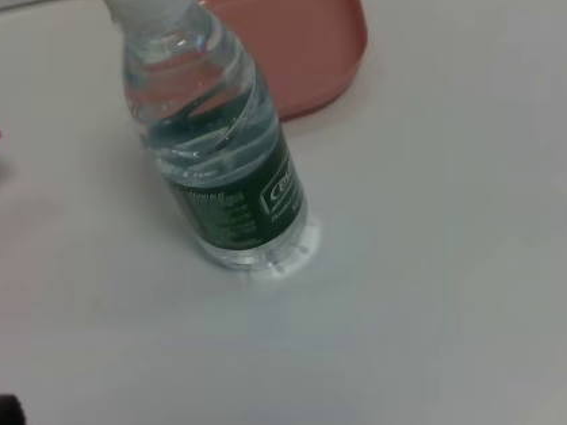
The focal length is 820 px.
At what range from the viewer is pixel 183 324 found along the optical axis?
37.1 cm

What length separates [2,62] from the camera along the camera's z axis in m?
0.515

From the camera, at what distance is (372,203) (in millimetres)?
391

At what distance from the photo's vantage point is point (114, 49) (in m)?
0.503

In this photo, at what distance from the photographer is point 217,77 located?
298mm

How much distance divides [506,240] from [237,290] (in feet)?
0.405

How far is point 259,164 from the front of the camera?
0.324m

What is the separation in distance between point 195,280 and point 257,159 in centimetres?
8.7

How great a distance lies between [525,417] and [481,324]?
44mm

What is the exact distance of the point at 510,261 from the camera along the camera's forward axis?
1.166 feet

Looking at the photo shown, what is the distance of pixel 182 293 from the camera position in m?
0.382

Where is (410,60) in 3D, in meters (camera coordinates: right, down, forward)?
(0.069, -0.083, 0.447)

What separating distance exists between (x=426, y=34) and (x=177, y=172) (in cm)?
20.0

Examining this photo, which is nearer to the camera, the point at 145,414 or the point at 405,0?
the point at 145,414

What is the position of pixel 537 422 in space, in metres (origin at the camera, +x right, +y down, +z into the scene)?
(0.097, 0.080, 0.309)

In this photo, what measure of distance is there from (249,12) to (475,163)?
0.594ft

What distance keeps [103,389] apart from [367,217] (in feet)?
0.460

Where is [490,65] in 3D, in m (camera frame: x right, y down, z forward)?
(0.109, -0.078, 0.432)

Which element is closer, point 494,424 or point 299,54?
point 494,424

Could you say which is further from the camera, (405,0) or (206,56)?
(405,0)

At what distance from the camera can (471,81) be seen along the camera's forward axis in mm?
428
